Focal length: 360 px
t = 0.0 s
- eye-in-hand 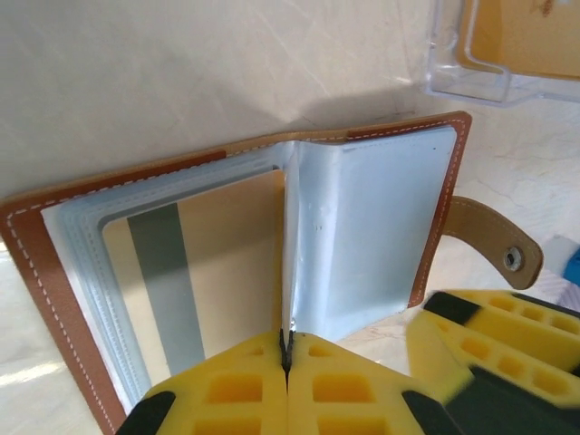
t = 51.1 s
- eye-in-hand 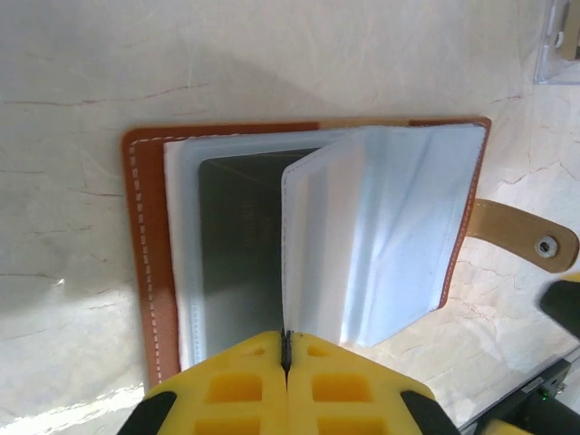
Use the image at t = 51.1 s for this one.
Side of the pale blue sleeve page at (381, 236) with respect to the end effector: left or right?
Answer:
Right
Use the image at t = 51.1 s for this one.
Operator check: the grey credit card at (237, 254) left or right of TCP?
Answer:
Left
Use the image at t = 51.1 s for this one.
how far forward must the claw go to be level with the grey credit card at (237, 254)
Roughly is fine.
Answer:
3 cm
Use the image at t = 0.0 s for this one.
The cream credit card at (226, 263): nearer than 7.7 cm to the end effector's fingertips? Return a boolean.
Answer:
True
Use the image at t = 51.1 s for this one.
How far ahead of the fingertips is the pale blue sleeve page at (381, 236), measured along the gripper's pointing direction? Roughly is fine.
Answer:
6 cm
